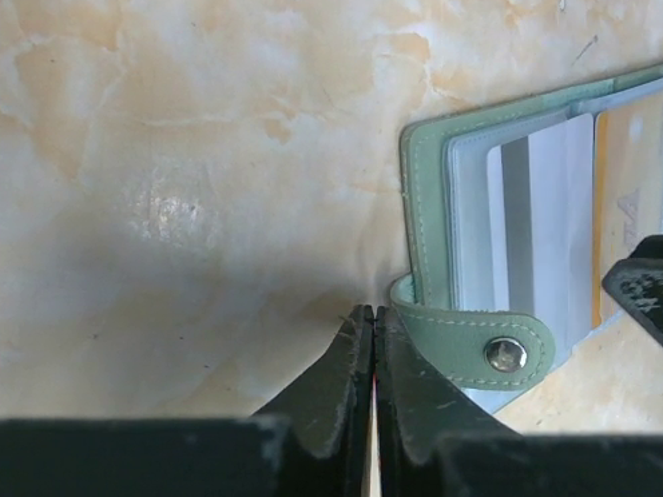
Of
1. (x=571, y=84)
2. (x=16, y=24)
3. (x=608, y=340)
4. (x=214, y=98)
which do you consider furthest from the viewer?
(x=608, y=340)

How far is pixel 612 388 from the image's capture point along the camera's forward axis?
0.266 metres

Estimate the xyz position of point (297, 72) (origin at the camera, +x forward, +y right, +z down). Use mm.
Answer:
(128, -7, -39)

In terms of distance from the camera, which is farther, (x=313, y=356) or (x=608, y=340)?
(x=608, y=340)

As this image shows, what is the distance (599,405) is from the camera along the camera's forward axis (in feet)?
0.854

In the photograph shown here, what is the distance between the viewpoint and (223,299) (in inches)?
5.09

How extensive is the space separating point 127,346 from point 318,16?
0.267 ft

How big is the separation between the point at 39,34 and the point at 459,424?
0.090m

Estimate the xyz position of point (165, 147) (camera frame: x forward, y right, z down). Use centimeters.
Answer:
(11.5, -3.2, -2.0)

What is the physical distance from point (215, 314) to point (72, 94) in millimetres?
52

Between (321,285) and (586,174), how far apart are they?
11.1 cm

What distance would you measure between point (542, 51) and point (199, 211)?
0.405ft

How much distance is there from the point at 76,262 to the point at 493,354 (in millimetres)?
91

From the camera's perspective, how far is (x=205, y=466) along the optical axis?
32mm

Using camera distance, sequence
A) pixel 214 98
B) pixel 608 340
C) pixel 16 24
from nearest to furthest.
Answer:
pixel 16 24 → pixel 214 98 → pixel 608 340

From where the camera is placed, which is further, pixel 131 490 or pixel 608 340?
pixel 608 340

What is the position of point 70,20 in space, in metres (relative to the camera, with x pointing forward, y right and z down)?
(0.100, -0.044, -0.039)

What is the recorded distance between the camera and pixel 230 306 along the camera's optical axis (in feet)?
0.428

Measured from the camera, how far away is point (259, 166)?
0.128 m

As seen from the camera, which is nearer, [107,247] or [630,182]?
[107,247]

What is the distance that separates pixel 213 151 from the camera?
12.1cm

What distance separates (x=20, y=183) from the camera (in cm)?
10.1

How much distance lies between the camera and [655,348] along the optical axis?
0.290 m
